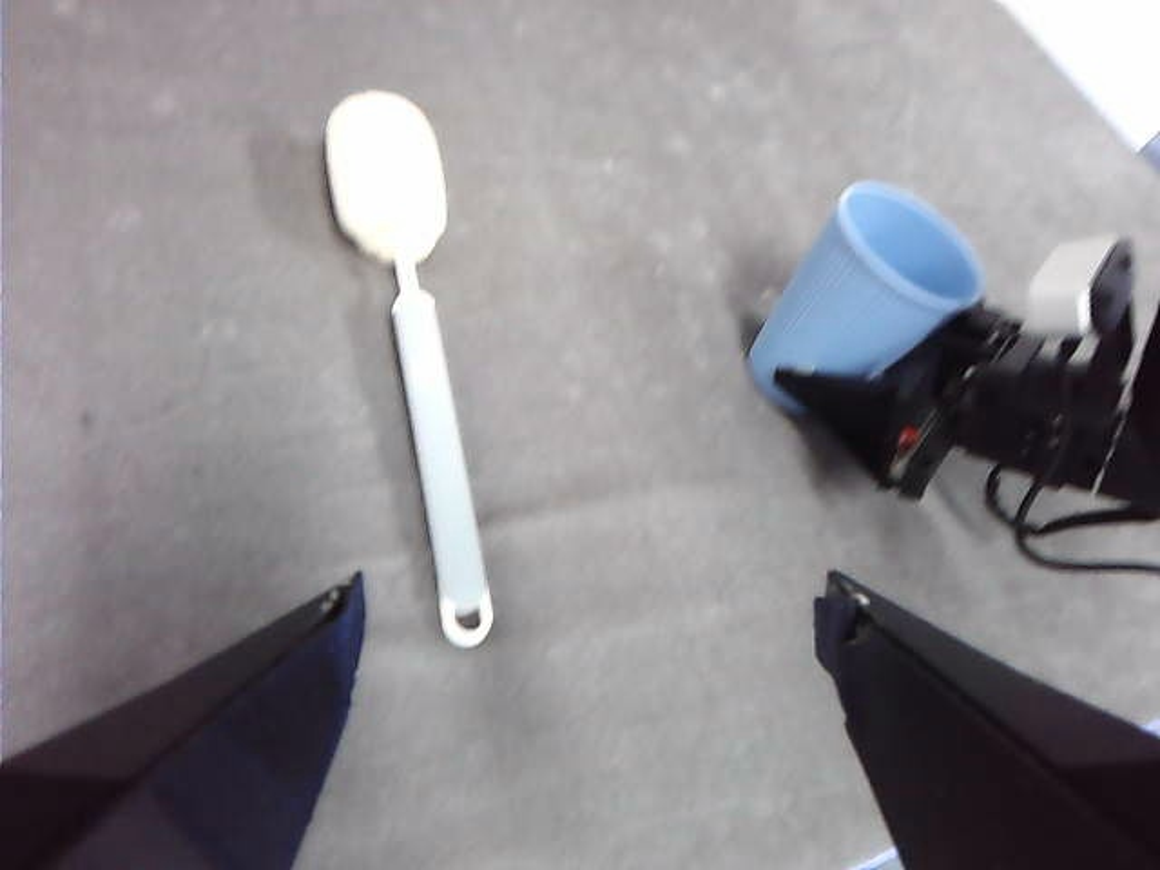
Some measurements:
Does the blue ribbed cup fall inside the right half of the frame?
Yes.
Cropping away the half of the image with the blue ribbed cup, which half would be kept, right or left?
Left.
